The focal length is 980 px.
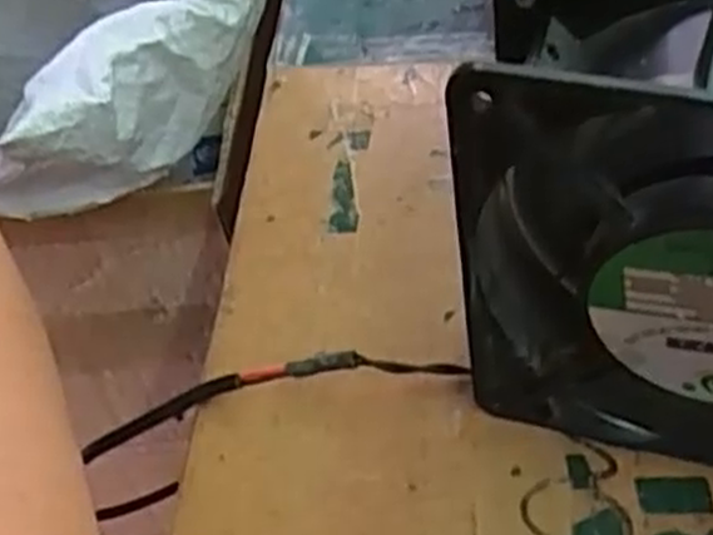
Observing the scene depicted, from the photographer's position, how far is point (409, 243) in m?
0.319

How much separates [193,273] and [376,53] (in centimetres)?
17.1

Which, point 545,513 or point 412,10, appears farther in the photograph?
point 412,10

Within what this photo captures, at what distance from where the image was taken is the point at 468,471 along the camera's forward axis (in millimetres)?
264

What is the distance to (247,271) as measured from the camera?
0.320 m

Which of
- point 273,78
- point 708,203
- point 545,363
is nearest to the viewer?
point 708,203

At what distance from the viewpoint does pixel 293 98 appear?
1.228 ft

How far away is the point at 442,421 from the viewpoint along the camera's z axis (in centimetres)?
27.4

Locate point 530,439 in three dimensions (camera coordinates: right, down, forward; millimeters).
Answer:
(48, 47, 267)

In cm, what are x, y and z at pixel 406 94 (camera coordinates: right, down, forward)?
(1.9, -6.5, 37.0)

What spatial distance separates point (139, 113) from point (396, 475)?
218 millimetres

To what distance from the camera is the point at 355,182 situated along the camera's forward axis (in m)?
0.342

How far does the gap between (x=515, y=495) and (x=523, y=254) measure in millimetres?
63

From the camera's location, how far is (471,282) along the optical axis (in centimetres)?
24.1

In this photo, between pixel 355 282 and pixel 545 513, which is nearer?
pixel 545 513

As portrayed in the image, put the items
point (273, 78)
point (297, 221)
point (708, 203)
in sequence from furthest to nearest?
point (273, 78) > point (297, 221) > point (708, 203)

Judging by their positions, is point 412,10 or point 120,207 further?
point 120,207

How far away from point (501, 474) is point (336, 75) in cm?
18.3

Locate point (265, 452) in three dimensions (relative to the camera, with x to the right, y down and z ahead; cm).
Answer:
(-2.5, 5.1, 27.8)

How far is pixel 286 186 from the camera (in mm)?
345

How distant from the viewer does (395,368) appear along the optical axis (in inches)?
11.02

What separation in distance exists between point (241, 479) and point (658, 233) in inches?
5.36

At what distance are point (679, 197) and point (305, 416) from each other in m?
0.133
